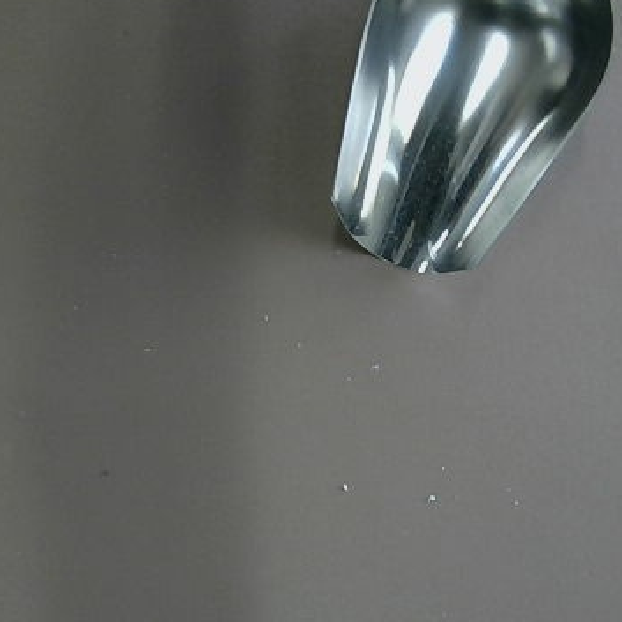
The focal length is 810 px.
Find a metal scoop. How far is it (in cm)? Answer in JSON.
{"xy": [487, 34], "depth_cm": 33.3}
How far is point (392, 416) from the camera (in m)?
0.36
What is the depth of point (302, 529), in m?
0.36
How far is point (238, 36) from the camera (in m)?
0.35
